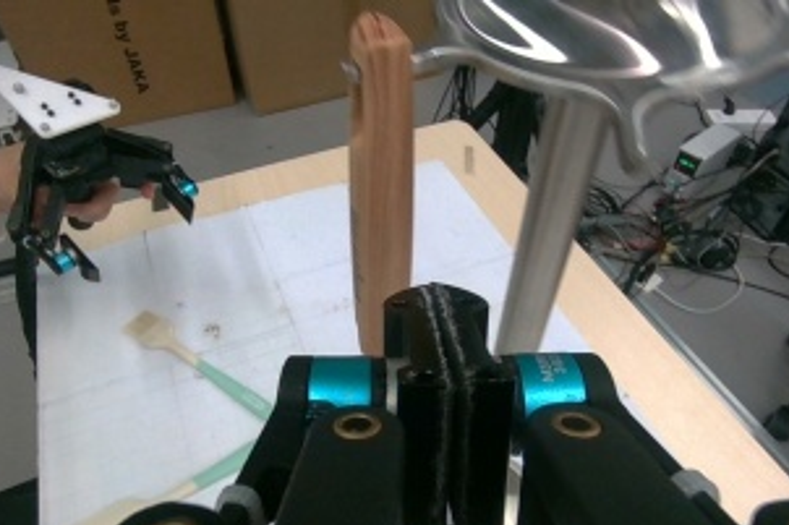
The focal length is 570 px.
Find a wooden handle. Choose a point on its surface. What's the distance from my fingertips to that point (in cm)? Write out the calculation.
Where the fingertips would meet: pixel (416, 345), depth ≈ 11.2 cm
Wooden handle: pixel (380, 150), depth ≈ 13.8 cm
Forward = object depth - fingertip depth = 13.8 - 11.2 = 2.6 cm
Right of the fingertips ≈ -0.7 cm
Down from the fingertips ≈ -4.6 cm
Straight-line distance = √(forward² + right² + down²) = √(2.6² + (-0.7)² + (-4.6)²) = 5.3 cm
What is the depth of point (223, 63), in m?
1.915
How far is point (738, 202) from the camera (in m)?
1.572
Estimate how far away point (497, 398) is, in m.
0.082
